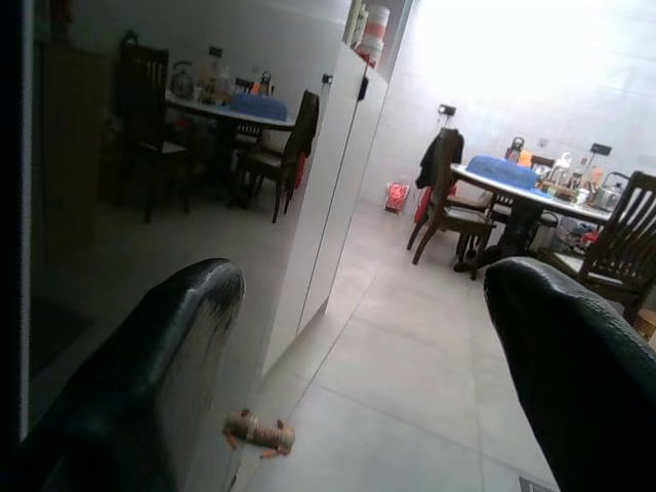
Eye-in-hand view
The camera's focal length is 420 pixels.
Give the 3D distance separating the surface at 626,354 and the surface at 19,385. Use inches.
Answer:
Around 7.4 inches.
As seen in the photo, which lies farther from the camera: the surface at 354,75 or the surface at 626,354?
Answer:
The surface at 354,75 is deeper.
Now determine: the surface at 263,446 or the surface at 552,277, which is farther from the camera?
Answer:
The surface at 263,446 is further.
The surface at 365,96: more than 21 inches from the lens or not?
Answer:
yes
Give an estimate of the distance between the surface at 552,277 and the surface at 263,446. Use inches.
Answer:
That's roughly 43.8 inches.
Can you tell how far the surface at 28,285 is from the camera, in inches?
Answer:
Roughly 5.7 inches.
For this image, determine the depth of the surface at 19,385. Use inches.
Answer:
About 6.1 inches from the camera.
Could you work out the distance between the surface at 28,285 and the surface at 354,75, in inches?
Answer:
36.1 inches
